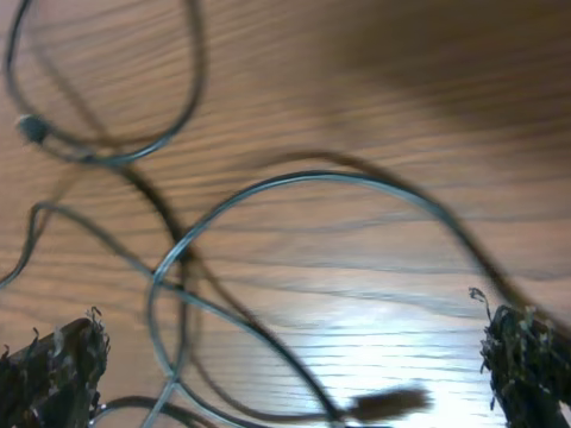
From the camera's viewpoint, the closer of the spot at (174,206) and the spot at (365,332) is the spot at (365,332).
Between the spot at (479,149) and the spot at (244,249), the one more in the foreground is the spot at (479,149).
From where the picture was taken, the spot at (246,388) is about 0.225 meters away.
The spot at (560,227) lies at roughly 0.162 meters from the camera.
